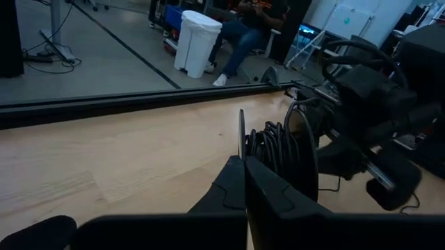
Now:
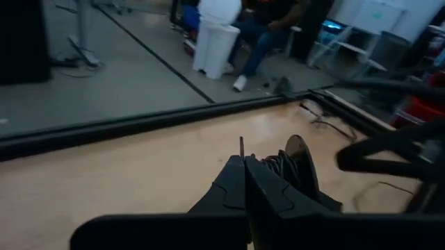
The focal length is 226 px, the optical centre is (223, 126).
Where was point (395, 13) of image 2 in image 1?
[364, 19]
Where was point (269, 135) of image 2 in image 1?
[260, 116]
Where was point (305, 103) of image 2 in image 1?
[290, 92]
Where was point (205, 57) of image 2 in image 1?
[186, 56]
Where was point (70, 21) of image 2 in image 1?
[41, 15]
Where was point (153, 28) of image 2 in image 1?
[131, 26]
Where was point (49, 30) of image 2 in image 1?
[18, 23]
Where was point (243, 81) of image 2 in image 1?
[223, 80]
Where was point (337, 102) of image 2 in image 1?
[317, 92]
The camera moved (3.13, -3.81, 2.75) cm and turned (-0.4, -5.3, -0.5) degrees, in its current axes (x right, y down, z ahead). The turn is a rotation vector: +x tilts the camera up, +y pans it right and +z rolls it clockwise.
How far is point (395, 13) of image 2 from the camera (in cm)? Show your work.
In image 1: (364, 19)
Lens distortion: small
Without the rotation = (364, 19) rotated by (0.4, 5.3, 0.5) degrees = (397, 11)
Shift in x = 397 - 395 = 2 px, too small to triangulate
Depth by eye ≈ 337.5 cm
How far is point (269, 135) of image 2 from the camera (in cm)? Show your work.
In image 1: (260, 116)
Lens distortion: small
Without the rotation = (260, 116) rotated by (0.4, 5.3, 0.5) degrees = (282, 115)
Shift in y = 115 - 135 = -20 px
Pixels from centre = 115 - 126 = -11 px
Depth = (focal length * move down - pixels from centre * move ahead) / shift = (226 * (-3.81) - (-11) * 2.75) / (-20) = (-861.06 - (-30.25)) / (-20) = -830.81 / (-20) = 41.5 cm
